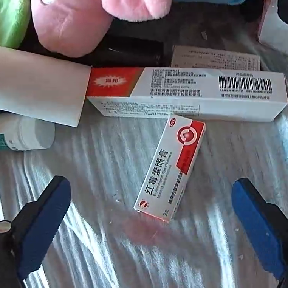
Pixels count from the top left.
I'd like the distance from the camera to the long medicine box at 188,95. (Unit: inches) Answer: 5.4 in
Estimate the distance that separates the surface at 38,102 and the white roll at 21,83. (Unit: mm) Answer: 17 mm
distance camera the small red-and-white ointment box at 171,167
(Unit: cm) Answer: 15.1 cm
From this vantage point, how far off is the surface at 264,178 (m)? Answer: 0.152 m
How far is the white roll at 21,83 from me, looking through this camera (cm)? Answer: 13.2 cm
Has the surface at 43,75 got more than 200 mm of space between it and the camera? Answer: Nope
